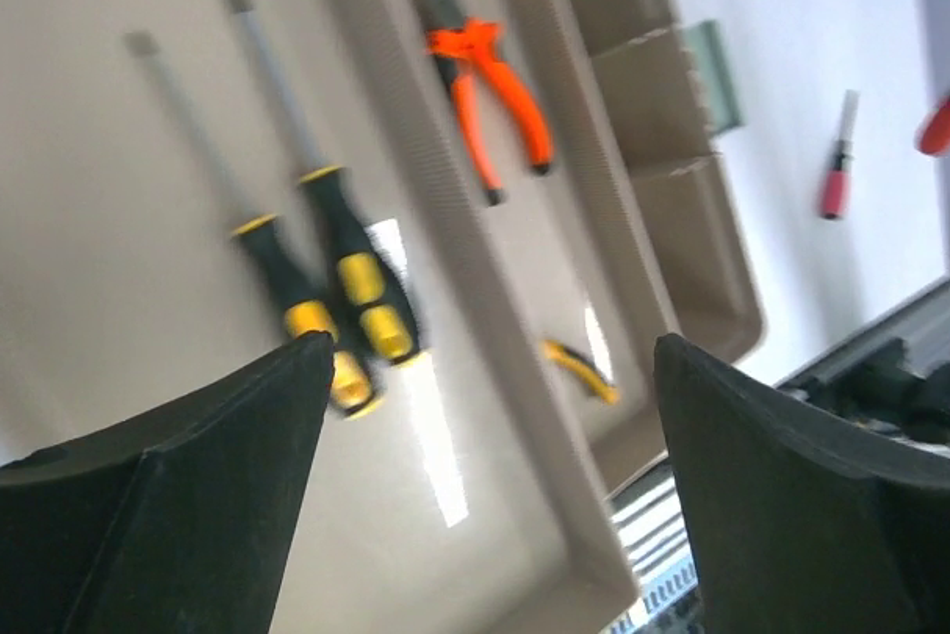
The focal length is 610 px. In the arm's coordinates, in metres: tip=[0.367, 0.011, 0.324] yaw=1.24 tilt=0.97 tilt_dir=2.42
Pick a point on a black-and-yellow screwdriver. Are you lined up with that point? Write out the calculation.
Black-and-yellow screwdriver: at (356, 392)
Spot straight below the gripper: (373, 314)
Error right in the image: about -0.006 m
Error up in the image: about -0.029 m
Image right, in the arm's axes = (cos(yaw), sin(yaw)) = (cos(1.24), sin(1.24)) = (0.325, 0.946)
Image up, in the arm's axes = (-sin(yaw), cos(yaw)) = (-0.946, 0.325)
Move = error right * image right + error up * image up = -0.006 * (0.325, 0.946) + (-0.029) * (-0.946, 0.325) = (0.025, -0.015) m
Goal = tip + move = (0.367, 0.011) + (0.025, -0.015) = (0.392, -0.004) m
Distance to move = sqrt(0.025^2 + (-0.015)^2) = 0.029 m
Lined up (within 0.02 m)? 0.029 >= 0.02, so no
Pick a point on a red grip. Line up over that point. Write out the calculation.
Red grip: at (944, 126)
Spot straight below the gripper: (373, 314)
Error right in the image: about 0.387 m
Error up in the image: about 0.114 m
Image right, in the arm's axes = (cos(yaw), sin(yaw)) = (cos(1.24), sin(1.24)) = (0.325, 0.946)
Image up, in the arm's axes = (-sin(yaw), cos(yaw)) = (-0.946, 0.325)
Move = error right * image right + error up * image up = 0.387 * (0.325, 0.946) + 0.114 * (-0.946, 0.325) = (0.018, 0.403) m
Goal = tip + move = (0.367, 0.011) + (0.018, 0.403) = (0.385, 0.414) m
Distance to move = sqrt(0.018^2 + 0.403^2) = 0.403 m
Lined up to begin with (within 0.02 m)? 0.403 >= 0.02, so no
